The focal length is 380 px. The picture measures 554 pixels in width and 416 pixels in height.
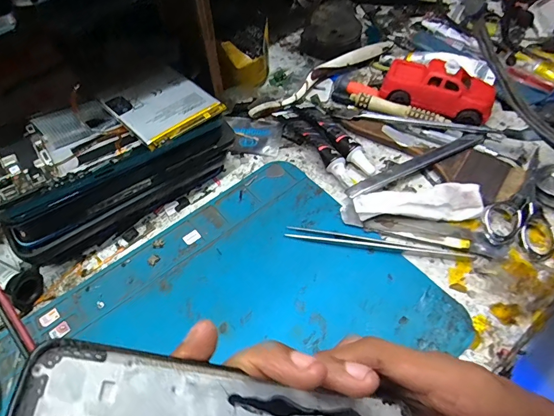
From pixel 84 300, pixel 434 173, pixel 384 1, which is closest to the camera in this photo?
pixel 84 300

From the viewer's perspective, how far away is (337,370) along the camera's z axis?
147mm

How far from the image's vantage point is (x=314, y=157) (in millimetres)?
338

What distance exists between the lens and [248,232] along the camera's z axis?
0.294 meters

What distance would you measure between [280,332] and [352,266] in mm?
70

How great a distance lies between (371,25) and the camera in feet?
1.483

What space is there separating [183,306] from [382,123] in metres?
0.233

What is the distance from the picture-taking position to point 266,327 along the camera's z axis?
25.3 cm

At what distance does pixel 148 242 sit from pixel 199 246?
4.1 centimetres

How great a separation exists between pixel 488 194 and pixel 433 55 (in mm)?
158

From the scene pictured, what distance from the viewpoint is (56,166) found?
0.232 m

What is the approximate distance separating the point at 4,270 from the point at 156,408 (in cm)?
20.9

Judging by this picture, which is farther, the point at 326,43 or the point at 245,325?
the point at 326,43

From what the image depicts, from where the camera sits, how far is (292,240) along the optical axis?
288 millimetres

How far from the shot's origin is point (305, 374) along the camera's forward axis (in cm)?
13.0

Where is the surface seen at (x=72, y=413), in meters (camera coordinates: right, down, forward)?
(-0.059, 0.059, 0.105)

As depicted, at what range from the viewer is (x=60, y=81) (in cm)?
29.9

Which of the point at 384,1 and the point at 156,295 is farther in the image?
the point at 384,1

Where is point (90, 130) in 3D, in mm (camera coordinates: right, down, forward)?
(-130, -54, 254)

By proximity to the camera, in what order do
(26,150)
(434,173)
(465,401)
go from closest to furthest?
(465,401)
(26,150)
(434,173)

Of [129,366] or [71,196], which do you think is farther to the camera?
[71,196]

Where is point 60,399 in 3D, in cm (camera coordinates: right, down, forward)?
(-6.3, 5.5, 10.5)

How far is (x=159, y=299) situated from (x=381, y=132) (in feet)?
0.763
